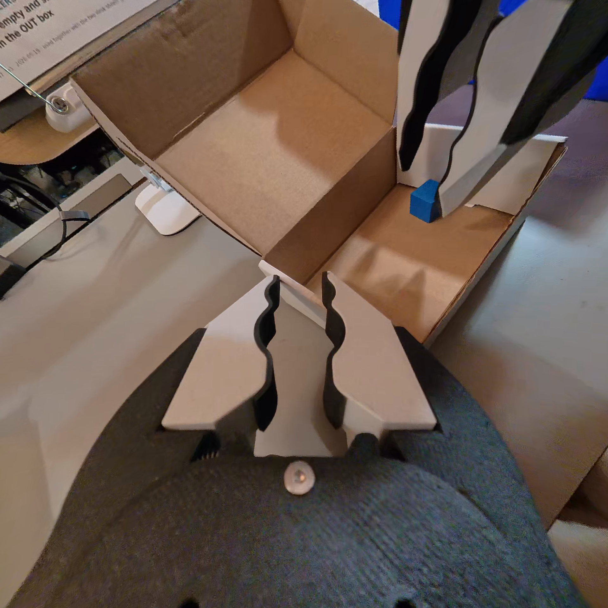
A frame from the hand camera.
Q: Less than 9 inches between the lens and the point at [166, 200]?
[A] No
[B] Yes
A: A
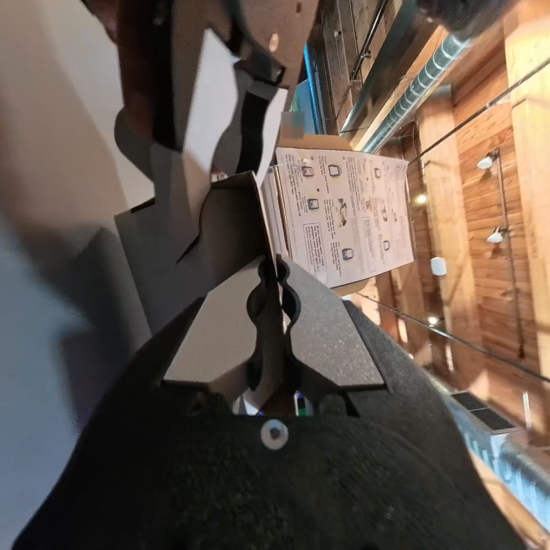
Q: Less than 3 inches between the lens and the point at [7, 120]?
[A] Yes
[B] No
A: B
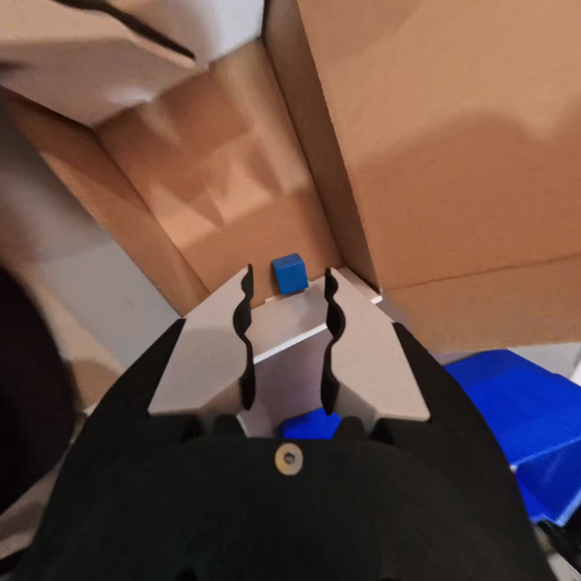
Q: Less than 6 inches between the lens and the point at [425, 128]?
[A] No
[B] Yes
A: B
